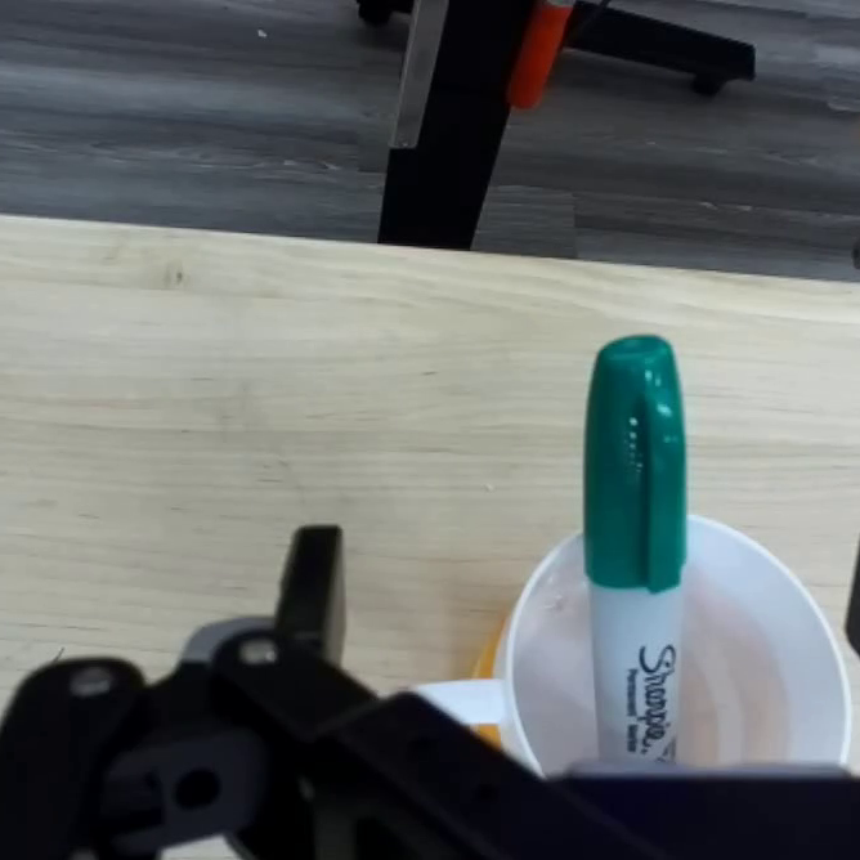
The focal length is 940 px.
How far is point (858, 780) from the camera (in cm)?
9.6
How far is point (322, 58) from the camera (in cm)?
150.3
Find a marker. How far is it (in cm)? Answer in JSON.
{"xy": [632, 413], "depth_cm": 18.0}
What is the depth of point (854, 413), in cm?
32.2
